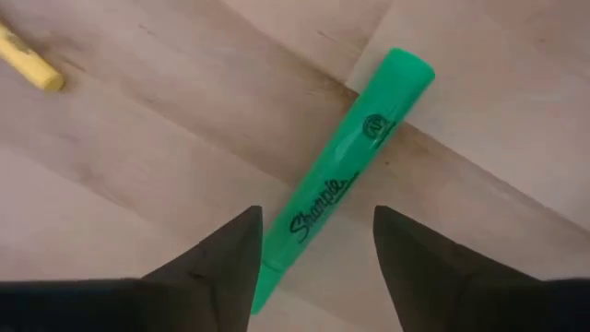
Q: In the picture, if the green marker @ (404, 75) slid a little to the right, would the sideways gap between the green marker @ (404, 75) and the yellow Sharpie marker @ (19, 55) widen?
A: yes
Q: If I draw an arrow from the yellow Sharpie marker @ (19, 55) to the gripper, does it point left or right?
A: right
